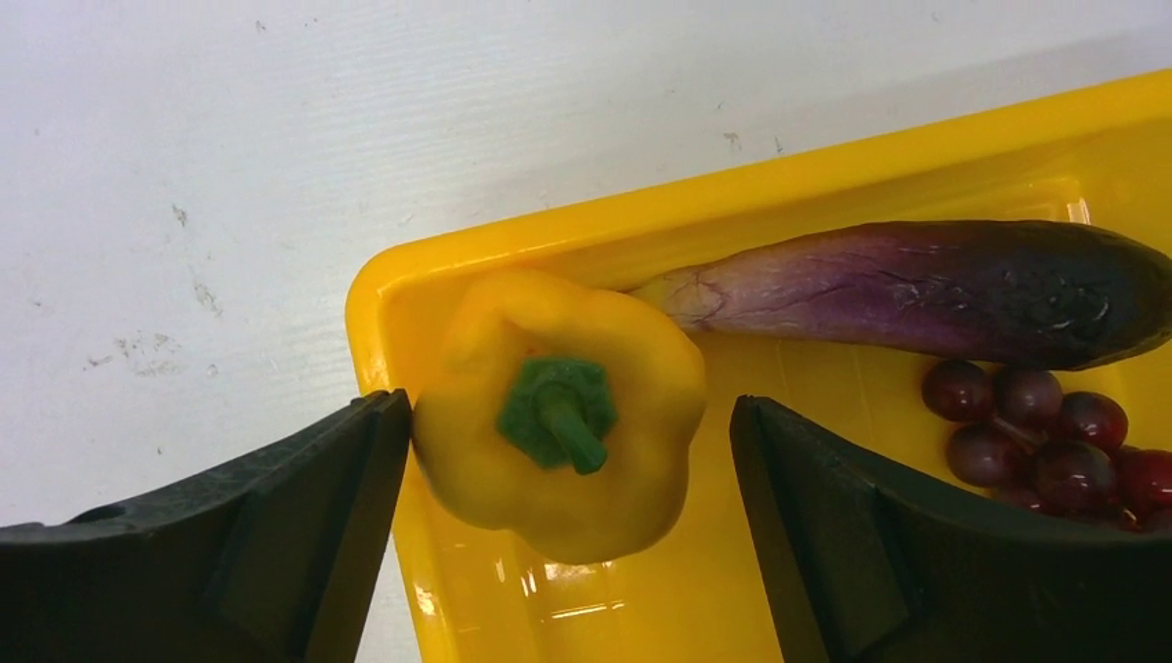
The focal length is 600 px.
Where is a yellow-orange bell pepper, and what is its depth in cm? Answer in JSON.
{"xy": [559, 404], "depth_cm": 13.6}
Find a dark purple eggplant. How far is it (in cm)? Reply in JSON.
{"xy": [1023, 293], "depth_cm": 16.5}
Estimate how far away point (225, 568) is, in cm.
7.3
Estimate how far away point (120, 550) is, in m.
0.06
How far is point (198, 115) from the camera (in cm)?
22.7
